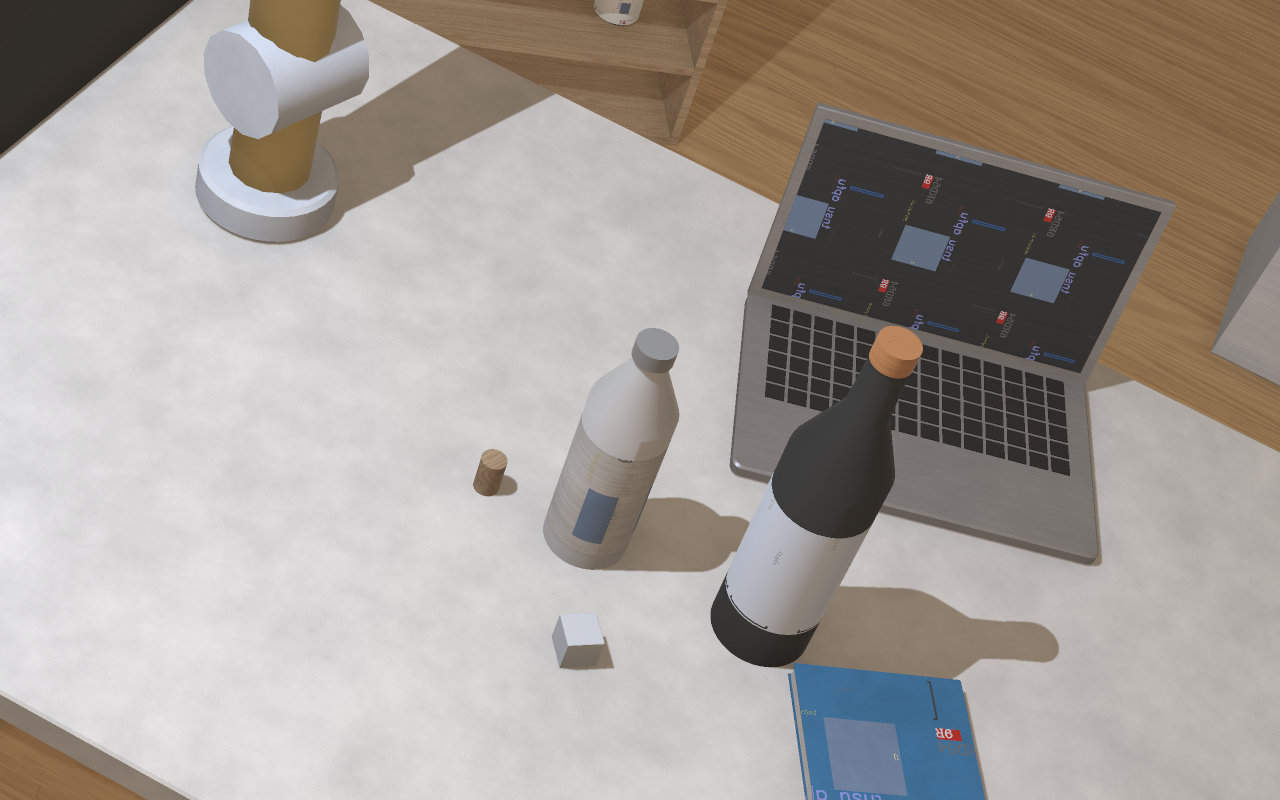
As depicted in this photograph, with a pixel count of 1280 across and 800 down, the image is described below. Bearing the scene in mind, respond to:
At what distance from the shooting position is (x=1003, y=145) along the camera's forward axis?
3472 millimetres

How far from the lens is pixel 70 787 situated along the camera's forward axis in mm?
2200

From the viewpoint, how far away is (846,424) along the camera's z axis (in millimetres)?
1319

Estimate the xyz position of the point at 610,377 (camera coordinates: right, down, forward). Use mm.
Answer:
(-20, -15, 1390)

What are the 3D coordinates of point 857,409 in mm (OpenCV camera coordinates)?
(141, 6, 1310)

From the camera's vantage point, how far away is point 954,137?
3451 mm

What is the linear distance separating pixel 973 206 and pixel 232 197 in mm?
598

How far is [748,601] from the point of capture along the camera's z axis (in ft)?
4.690

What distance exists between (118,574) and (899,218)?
2.273ft

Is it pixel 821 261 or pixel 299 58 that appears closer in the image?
pixel 299 58

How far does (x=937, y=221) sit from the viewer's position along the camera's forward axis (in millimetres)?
1669

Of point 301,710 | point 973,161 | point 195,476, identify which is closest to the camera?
point 301,710

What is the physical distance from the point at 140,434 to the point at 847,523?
1.688 feet

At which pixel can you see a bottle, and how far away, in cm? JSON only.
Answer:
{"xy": [815, 514], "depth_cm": 134.9}

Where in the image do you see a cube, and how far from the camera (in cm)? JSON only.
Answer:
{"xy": [578, 640], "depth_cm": 140.5}

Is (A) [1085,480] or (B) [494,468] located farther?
(A) [1085,480]

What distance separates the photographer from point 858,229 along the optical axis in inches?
66.07

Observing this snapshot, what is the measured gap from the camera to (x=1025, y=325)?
172.4cm

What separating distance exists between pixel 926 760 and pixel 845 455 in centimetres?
25.1
